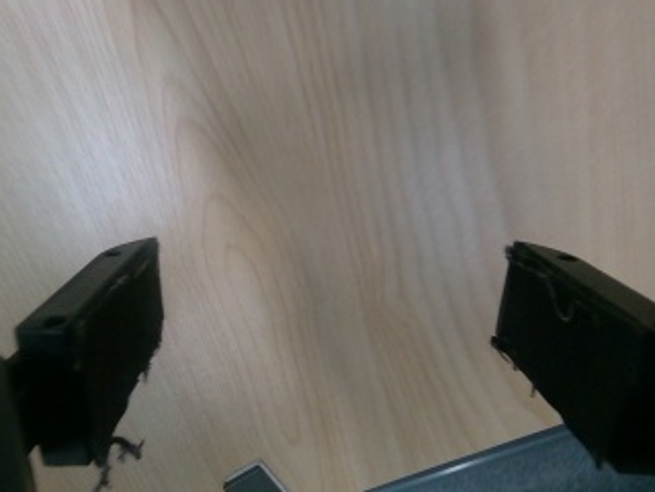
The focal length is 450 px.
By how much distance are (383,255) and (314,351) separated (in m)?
0.052

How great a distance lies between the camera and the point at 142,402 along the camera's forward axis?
0.186 metres

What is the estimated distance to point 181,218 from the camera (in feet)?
0.544

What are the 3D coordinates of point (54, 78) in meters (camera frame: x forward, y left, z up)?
(0.143, 0.093, 0.057)

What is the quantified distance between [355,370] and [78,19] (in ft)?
0.572

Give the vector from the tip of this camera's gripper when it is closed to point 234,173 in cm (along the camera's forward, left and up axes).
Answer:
(5.2, 3.3, 3.6)

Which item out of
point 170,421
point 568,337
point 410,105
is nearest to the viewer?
point 568,337

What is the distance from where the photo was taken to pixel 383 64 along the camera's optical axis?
6.48 inches

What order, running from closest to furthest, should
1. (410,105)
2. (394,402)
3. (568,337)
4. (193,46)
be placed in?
(568,337)
(193,46)
(410,105)
(394,402)

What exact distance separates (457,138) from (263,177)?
0.078m

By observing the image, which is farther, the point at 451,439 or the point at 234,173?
the point at 451,439

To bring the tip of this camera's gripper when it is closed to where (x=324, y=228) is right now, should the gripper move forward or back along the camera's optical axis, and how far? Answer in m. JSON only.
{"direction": "forward", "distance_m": 0.067}

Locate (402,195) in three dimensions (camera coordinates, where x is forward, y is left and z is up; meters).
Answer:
(0.182, -0.029, 0.020)

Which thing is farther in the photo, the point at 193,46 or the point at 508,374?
the point at 508,374

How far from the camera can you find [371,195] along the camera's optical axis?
0.179 meters

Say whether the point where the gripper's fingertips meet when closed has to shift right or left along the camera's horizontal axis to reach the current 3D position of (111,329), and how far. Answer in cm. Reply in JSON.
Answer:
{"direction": "left", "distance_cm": 3.5}

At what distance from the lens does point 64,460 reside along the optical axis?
0.220 ft

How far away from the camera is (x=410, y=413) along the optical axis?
218 millimetres

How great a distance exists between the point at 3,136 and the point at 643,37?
0.788 feet

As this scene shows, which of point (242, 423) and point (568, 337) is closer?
point (568, 337)

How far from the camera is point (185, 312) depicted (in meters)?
0.178

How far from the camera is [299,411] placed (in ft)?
0.669

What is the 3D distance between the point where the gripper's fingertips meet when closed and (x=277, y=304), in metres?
0.077

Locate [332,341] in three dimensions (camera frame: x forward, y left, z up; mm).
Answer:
(197, -2, -42)

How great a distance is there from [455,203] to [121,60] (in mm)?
137

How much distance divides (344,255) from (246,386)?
7.3 cm

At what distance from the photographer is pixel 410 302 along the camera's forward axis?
19.9 cm
